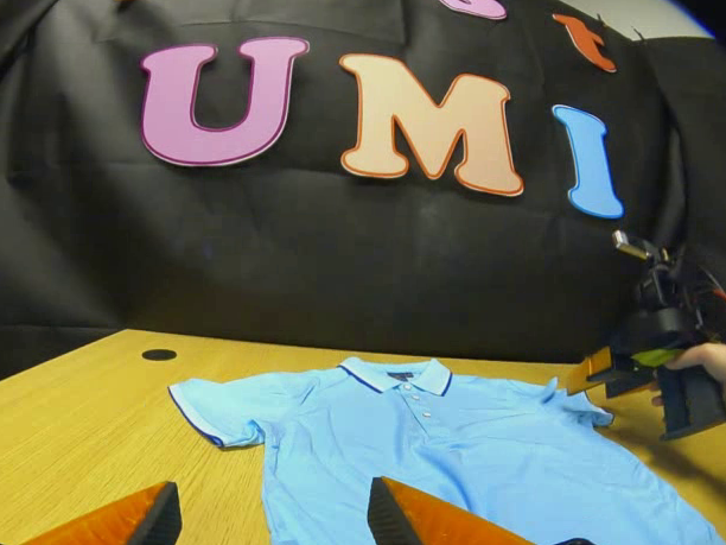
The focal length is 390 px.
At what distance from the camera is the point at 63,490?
14.5 centimetres

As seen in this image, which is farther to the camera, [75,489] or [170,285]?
[170,285]

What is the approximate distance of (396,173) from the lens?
618mm

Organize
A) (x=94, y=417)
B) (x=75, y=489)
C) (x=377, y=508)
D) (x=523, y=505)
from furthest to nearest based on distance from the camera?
(x=94, y=417)
(x=523, y=505)
(x=75, y=489)
(x=377, y=508)

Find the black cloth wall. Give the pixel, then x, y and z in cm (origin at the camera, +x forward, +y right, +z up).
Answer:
(255, 251), at (59.8, -17.2, 4.2)

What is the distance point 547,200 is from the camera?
2.195ft

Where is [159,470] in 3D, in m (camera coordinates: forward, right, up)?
(0.201, -0.137, -0.155)

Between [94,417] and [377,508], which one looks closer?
[377,508]

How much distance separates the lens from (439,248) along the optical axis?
63.8 cm

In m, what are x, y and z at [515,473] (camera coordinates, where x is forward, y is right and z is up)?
(0.246, 0.132, -0.169)

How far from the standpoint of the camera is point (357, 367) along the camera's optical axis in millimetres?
499

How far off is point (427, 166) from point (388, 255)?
189 millimetres

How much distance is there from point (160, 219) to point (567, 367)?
80.5 centimetres

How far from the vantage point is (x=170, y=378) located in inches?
15.20

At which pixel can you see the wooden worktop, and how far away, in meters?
[18, 463], 0.152 meters

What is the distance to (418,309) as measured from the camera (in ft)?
2.101

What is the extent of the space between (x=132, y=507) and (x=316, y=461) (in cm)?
18.5

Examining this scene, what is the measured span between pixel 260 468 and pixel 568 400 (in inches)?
15.53

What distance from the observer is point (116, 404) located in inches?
11.41
